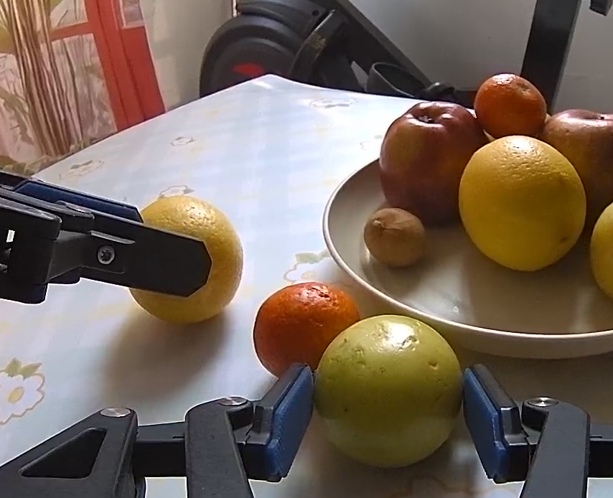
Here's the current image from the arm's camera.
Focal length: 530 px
### Any mandarin in view?
Yes.

### Depth check: which is nearer the camera, pixel (398, 31) or pixel (586, 392)?
The closer one is pixel (586, 392).

### At which pixel can you see the exercise bike, and how far away, in centimeters?
(346, 17), 90.0 cm

### What is the direct line distance between pixel (374, 124) and pixel (352, 261)? [centimeters]
Straight line: 22.8 cm.

### Locate a yellow-green fruit and estimate the distance from the camera (centimeters).
(388, 391), 12.3 cm

